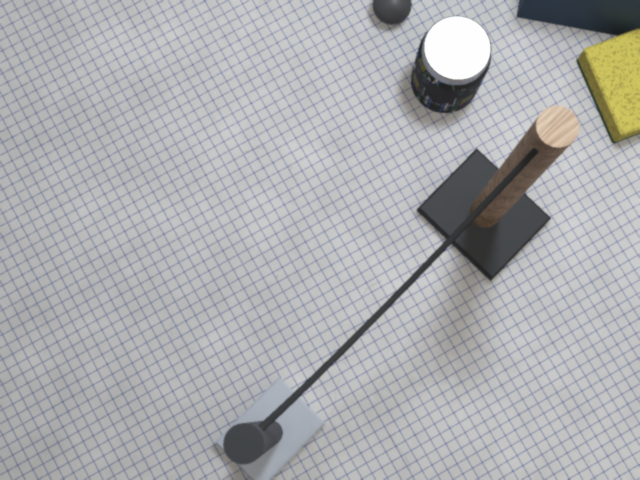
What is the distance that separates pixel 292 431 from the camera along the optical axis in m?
1.003

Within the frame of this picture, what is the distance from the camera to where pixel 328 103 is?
1.071 metres

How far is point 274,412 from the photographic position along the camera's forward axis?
685mm

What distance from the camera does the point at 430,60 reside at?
0.972 m

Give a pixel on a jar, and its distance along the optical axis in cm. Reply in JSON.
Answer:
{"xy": [450, 64], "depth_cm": 97.2}

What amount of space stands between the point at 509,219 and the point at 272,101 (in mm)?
265

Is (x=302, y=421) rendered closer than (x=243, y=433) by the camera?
No

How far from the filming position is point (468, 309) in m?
1.038

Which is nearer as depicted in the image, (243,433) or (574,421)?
(243,433)

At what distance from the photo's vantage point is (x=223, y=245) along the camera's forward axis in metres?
1.047

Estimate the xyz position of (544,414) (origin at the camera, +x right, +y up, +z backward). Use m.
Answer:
(0.217, -0.169, -1.021)

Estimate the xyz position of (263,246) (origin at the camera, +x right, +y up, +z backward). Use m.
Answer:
(-0.056, -0.006, -1.047)

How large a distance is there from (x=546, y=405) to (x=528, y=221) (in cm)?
17.9

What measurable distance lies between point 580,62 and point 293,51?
0.954ft

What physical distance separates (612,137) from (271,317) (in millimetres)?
385

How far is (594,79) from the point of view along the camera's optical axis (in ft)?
3.438

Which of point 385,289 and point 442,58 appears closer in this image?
point 442,58

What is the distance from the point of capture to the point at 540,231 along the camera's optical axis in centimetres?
105.1
